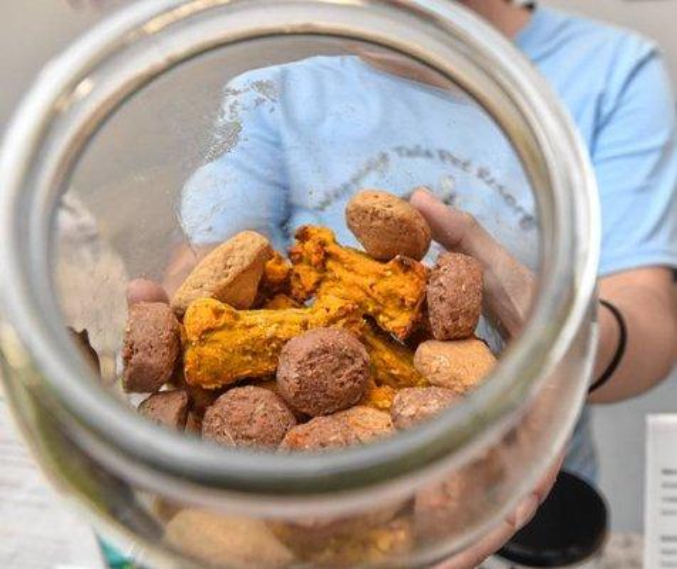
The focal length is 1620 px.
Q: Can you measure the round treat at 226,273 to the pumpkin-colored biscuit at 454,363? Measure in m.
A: 0.085 m.
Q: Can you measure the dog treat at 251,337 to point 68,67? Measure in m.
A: 0.104 m.
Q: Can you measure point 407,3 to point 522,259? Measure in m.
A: 0.089 m.
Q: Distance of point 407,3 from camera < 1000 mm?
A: Yes.
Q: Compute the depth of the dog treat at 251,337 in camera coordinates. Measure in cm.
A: 51.5 cm.
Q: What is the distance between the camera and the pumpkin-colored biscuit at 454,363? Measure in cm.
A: 49.5 cm.
